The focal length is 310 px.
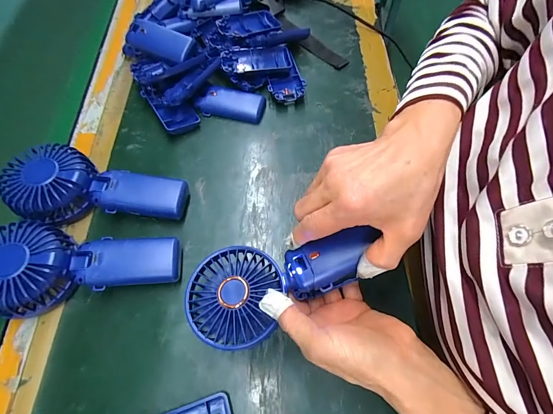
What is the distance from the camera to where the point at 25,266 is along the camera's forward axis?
0.881ft

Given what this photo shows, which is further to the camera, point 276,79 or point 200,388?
point 276,79

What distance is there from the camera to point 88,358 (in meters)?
0.277

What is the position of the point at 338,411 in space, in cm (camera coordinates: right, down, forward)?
(5.3, 17.6, 26.5)

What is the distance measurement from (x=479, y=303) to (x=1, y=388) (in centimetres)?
38.6

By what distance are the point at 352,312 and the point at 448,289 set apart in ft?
0.265

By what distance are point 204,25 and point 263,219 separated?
0.309m

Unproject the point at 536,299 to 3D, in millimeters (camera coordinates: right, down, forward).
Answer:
(142, 51, 169)

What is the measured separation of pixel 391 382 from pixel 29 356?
1.006 feet

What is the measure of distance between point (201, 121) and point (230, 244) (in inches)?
6.93

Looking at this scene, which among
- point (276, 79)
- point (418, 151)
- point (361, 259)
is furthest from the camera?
point (276, 79)

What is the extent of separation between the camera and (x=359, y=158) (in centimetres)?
22.4

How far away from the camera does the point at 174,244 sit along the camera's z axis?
0.305 meters

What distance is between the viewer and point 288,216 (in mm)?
346

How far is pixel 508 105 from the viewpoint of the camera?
22.1cm

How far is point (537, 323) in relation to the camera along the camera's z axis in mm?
166

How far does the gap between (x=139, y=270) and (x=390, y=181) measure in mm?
233

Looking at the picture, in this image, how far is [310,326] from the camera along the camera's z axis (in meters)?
0.218

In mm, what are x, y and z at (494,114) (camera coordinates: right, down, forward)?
(164, -70, 232)

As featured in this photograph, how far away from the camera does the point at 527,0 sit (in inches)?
9.58

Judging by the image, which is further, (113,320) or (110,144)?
(110,144)

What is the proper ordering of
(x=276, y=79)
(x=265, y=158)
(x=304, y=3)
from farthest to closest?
(x=304, y=3), (x=276, y=79), (x=265, y=158)

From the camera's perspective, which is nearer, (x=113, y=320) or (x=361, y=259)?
(x=361, y=259)
